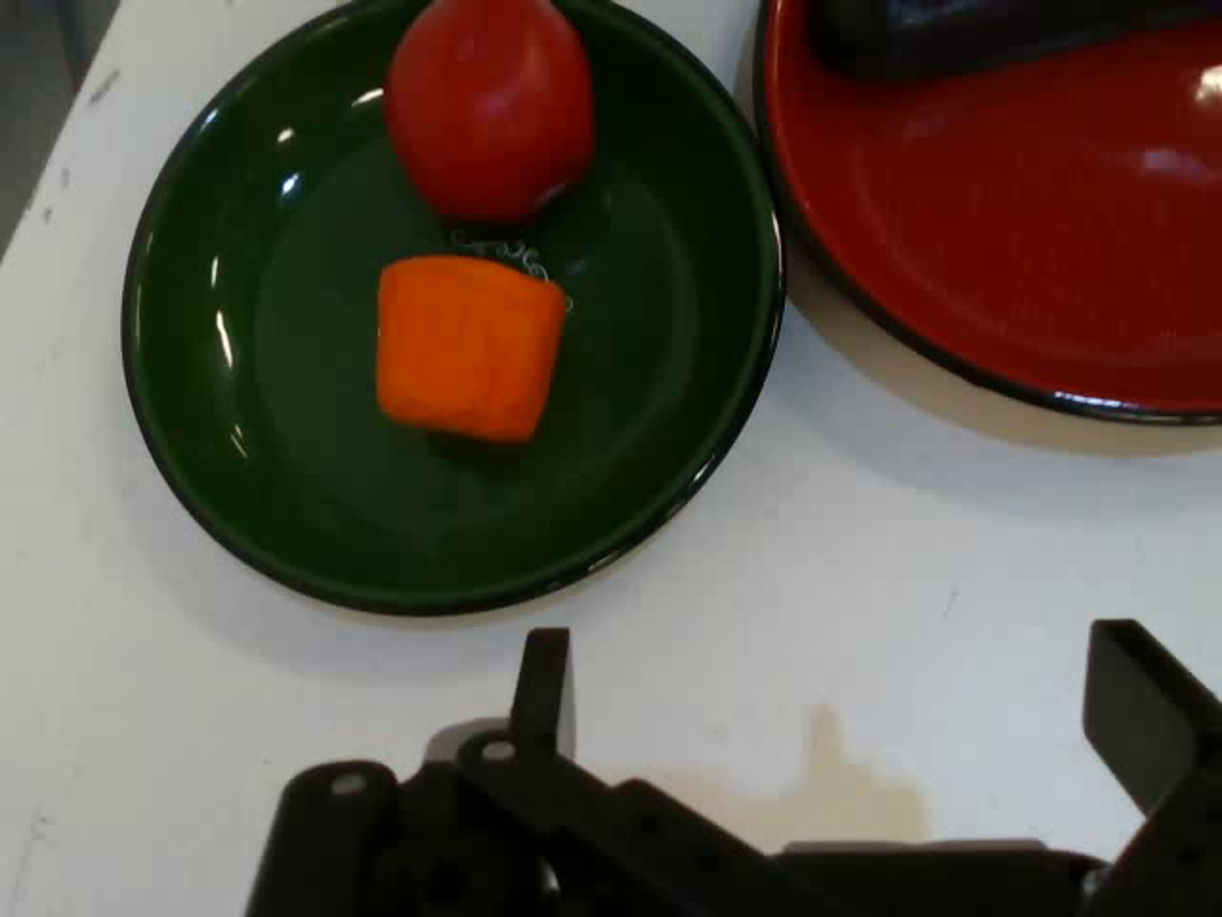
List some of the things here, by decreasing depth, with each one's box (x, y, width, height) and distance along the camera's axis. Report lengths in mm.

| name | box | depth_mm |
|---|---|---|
| green plate | [122, 0, 661, 613] | 427 |
| red plate | [756, 0, 466, 422] | 388 |
| red tomato | [384, 0, 212, 222] | 364 |
| orange carrot piece | [376, 256, 189, 187] | 348 |

